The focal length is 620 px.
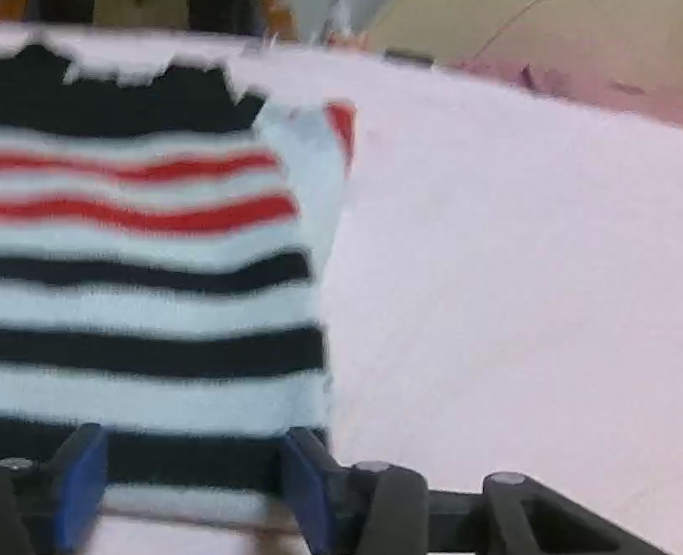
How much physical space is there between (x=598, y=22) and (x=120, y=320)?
5.703ft

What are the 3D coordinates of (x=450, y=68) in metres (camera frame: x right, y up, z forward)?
(0.316, 0.565, 1.633)

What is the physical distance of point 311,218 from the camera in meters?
0.279

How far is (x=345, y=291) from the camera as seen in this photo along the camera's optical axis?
0.250m

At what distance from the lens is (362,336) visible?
233 mm

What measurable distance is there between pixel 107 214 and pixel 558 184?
10.63 inches

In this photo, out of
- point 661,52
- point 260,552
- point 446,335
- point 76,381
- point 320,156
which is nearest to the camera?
point 260,552

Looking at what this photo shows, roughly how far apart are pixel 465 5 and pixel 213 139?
146.2 cm

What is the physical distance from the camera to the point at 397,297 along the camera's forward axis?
0.255 metres

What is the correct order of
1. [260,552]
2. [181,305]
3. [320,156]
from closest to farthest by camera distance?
[260,552] < [181,305] < [320,156]

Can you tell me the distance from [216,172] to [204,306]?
79 millimetres

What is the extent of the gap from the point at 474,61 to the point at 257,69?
1.364 m

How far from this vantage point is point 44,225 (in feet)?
0.719

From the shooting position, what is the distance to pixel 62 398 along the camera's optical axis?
0.172m

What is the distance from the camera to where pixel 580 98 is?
1.513 meters

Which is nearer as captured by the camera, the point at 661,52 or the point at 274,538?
the point at 274,538

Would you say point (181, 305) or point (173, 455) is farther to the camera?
point (181, 305)

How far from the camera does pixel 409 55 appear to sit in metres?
1.617

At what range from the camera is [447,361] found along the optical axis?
234 mm

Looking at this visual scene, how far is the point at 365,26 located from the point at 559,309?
4.818 ft

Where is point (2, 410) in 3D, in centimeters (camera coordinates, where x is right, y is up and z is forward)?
(-9.9, -4.0, 16.3)

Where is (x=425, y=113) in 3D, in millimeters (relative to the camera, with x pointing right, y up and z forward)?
(59, 108, 405)

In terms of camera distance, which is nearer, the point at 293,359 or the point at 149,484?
the point at 149,484
